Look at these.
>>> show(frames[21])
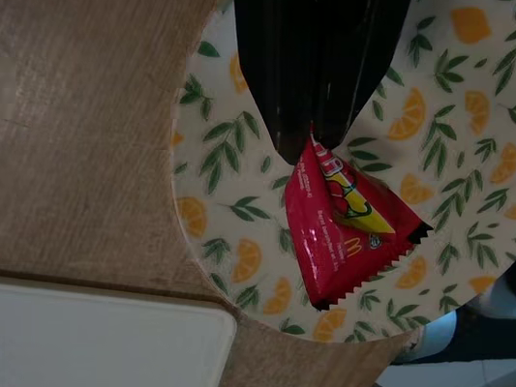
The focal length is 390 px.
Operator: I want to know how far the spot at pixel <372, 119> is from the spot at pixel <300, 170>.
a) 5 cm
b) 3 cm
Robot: a) 5 cm
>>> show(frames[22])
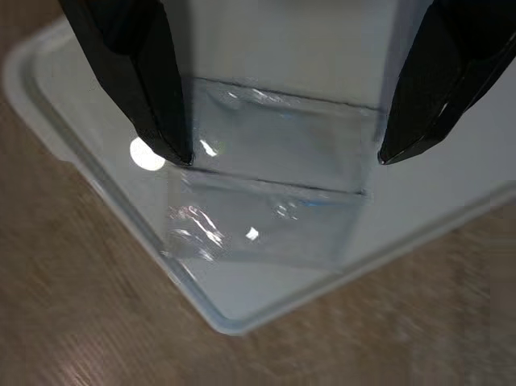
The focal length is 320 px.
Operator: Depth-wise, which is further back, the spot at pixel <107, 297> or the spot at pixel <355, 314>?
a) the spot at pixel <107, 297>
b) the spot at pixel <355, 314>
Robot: b) the spot at pixel <355, 314>
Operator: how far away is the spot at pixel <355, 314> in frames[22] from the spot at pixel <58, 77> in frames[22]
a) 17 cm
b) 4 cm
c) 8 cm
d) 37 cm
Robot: a) 17 cm
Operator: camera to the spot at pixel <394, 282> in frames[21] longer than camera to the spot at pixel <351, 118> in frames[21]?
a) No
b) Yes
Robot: b) Yes
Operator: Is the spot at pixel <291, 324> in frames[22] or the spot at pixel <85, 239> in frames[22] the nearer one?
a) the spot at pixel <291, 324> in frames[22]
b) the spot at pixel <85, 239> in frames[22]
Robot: b) the spot at pixel <85, 239> in frames[22]
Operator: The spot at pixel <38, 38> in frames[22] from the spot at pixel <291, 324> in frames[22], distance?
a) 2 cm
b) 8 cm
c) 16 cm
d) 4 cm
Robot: c) 16 cm
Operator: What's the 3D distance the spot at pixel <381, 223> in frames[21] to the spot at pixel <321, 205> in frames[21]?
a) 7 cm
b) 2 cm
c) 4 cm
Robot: b) 2 cm
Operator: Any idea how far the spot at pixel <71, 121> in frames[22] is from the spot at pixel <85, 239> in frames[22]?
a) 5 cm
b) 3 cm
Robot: a) 5 cm
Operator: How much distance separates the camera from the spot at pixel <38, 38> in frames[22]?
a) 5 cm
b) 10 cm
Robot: b) 10 cm
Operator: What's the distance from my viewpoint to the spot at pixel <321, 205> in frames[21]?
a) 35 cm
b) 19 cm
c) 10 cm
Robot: c) 10 cm
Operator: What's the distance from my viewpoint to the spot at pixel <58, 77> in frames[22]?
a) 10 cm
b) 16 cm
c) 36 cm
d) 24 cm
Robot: a) 10 cm
